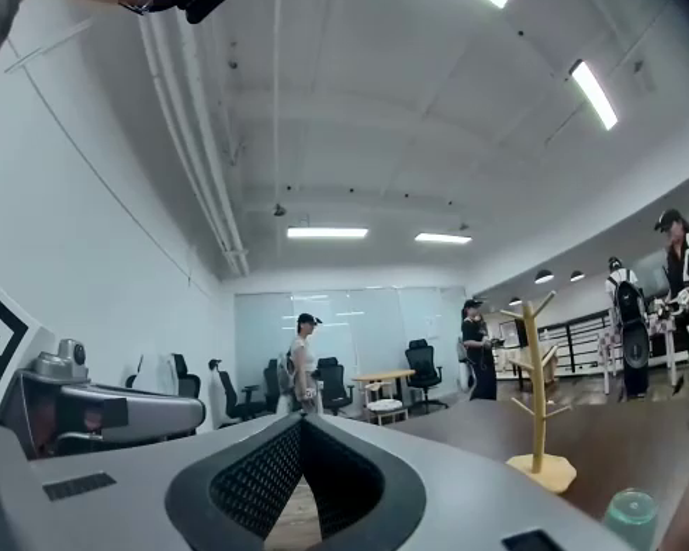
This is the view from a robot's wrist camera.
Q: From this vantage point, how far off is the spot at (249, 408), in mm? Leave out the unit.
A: 2493
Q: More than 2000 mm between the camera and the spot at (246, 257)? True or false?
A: True.
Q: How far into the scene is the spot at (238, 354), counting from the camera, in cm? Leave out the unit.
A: 311.9
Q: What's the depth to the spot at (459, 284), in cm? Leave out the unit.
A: 497.7
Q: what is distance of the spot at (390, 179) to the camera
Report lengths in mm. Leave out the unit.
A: 3475
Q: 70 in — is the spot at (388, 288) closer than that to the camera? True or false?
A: False.
